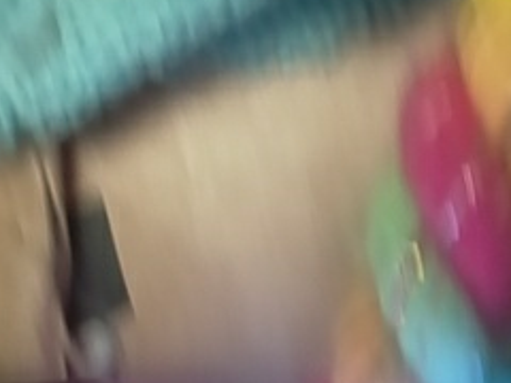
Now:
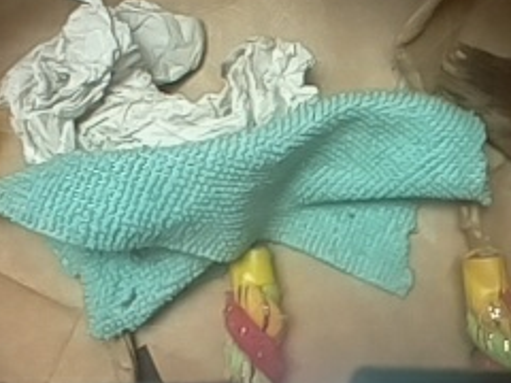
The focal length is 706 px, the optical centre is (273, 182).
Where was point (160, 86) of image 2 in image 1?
out of view
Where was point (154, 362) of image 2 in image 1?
[116, 251]
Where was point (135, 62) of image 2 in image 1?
out of view
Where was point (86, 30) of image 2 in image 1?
out of view
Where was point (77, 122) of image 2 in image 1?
out of view
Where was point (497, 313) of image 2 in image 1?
out of view
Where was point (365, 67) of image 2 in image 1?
out of view
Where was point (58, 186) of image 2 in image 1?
out of view
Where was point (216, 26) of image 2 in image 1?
out of view
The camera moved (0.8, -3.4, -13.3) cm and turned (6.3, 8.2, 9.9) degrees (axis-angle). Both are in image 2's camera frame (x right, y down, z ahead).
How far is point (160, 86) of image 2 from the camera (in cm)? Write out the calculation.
In image 1: out of view, so can't triangulate
Estimated depth ≈ 20.8 cm
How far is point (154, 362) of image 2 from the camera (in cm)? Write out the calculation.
In image 1: (116, 251)
Lens distortion: small
With the camera's turn undone = (116, 251) rotated by (-6.3, -8.2, -9.9) degrees = (24, 372)
Shift in x = 24 - 154 = -130 px
Pixels from centre = 24 - 273 = -249 px
Depth = (focal length * move right - pixels from centre * move ahead) / shift = (706 * 0.8 - (-249) * (-13.3)) / (-130) = (564.8 - 3311.7) / (-130) = -2746.9 / (-130) = 21.1 cm
